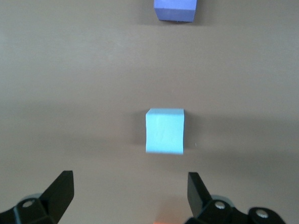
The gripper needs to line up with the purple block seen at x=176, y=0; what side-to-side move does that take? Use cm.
That's 5.7 centimeters to the right.

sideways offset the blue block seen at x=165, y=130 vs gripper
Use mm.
It comes to 42 millimeters to the right.

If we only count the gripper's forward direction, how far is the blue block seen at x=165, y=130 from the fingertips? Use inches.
Roughly 5.5 inches ahead of the tips.

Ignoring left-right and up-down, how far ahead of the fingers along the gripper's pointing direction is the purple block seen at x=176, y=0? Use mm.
Roughly 135 millimeters.

